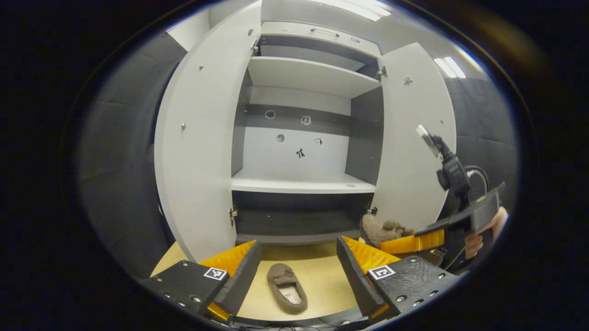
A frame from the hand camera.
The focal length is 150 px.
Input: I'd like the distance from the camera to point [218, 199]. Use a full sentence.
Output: The depth of point [218, 199] is 33.1 centimeters.
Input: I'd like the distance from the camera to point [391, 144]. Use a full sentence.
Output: The depth of point [391, 144] is 47.7 centimeters.
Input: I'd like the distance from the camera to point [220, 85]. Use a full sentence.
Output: The depth of point [220, 85] is 24.3 centimeters.
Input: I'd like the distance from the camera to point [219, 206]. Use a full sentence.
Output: The depth of point [219, 206] is 33.4 centimeters.
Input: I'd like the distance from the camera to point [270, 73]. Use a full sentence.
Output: The depth of point [270, 73] is 54.2 centimeters.
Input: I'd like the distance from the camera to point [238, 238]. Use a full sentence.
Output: The depth of point [238, 238] is 45.3 centimeters.
